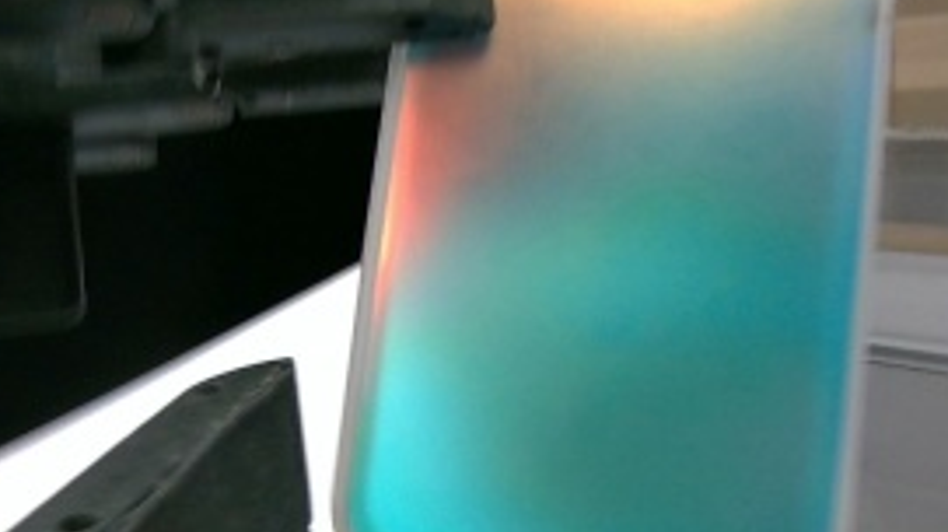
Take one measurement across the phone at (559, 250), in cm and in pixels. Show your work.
Physical size ≈ 5.9 cm
Edge pixels: (368, 234), (862, 276)
Size in the image = √((862 - 368)² + (276 - 234)²) = 496 px
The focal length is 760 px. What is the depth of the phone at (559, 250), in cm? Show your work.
Depth = focal length · physical size / size in the image = 760 · 5.9 / 496 = 9.0 cm
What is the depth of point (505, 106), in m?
0.09
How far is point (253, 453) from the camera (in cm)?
9.5
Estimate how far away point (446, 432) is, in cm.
8.9
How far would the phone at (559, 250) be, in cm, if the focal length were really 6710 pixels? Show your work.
Depth = focal length · physical size / size in the image = 6710 · 5.9 / 496 = 79.8 cm
